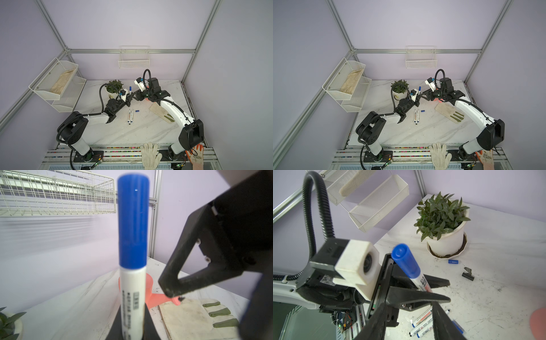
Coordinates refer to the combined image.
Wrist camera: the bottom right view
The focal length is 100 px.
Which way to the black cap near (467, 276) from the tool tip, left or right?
right

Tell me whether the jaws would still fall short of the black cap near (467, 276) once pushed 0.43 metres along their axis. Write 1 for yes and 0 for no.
0

